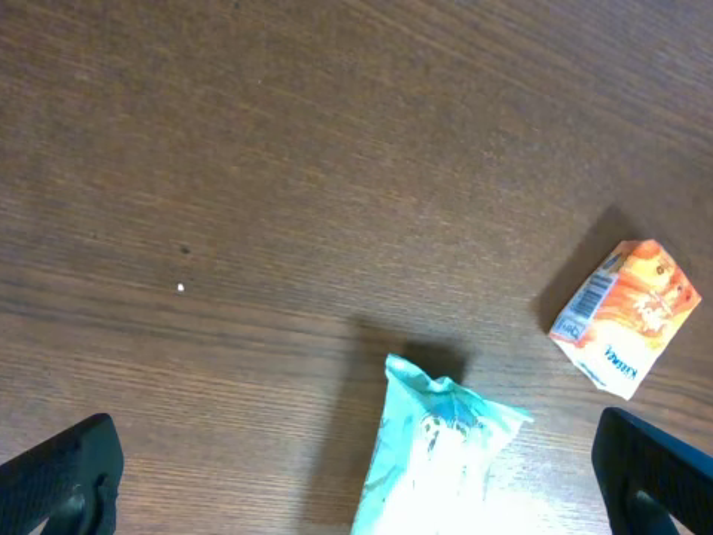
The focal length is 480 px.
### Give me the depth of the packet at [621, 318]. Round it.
Close to 26 cm.

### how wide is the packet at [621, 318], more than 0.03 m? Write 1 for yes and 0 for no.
1

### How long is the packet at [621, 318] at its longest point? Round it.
It comes to about 8 cm.

